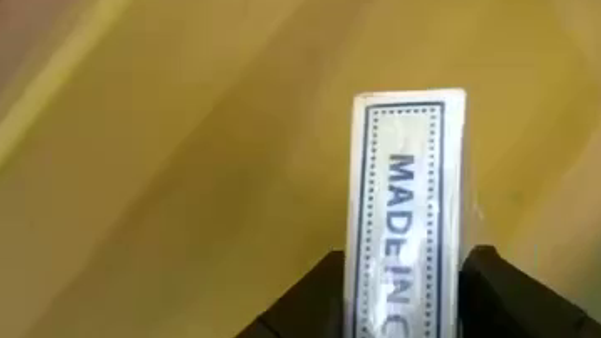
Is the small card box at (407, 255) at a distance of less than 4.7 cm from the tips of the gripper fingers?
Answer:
Yes.
